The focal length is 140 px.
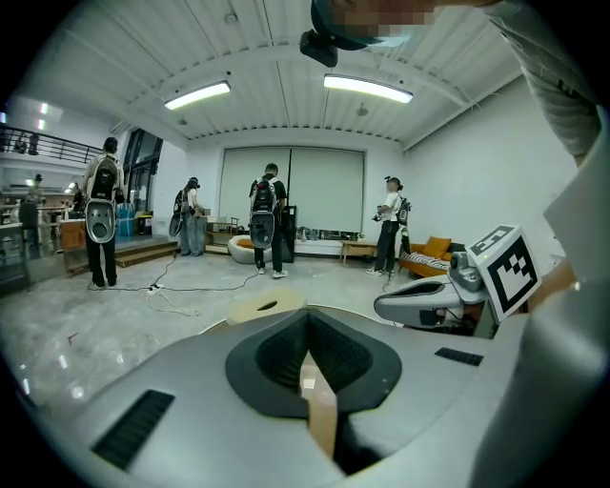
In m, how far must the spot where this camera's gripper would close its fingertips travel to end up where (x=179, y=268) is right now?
2.628

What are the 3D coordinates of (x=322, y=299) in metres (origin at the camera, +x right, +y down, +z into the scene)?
(0.196, 0.666, 1.559)

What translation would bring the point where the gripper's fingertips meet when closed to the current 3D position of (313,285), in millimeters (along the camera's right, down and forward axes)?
(96, 544, 1778)

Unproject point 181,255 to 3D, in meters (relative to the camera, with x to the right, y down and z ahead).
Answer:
(-2.496, 0.294, 2.362)

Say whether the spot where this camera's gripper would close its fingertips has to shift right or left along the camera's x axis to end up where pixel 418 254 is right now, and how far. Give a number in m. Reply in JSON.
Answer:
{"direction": "right", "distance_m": 2.093}

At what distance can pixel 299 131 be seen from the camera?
297.5cm

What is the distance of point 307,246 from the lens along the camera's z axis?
10.837ft

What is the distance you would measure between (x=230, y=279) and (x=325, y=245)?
7.029 feet

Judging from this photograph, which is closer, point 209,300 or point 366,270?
point 209,300

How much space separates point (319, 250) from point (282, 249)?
92.3cm

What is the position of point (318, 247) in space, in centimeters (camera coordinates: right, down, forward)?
(30.9, 13.7, 327.6)

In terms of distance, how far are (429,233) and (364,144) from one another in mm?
2513

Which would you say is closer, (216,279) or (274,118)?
(216,279)

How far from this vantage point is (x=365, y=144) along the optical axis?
2.916 m

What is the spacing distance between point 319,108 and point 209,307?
11.771ft

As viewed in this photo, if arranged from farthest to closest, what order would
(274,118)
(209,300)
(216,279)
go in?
(274,118) > (216,279) > (209,300)

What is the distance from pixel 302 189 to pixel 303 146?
110.6cm

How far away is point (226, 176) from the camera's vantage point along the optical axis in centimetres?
342.4

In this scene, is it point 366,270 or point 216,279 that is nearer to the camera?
point 216,279

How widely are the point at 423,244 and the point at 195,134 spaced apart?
6.459 meters

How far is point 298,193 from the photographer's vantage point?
3380mm

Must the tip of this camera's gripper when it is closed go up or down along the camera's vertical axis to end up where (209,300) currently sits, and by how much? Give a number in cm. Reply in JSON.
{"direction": "down", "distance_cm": 55.0}

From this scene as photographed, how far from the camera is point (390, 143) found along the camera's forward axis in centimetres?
285.0

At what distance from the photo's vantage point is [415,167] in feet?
9.289

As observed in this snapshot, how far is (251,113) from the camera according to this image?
2473mm

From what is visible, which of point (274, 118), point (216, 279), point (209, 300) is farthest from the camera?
point (274, 118)

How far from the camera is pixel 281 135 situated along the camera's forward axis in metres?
3.027
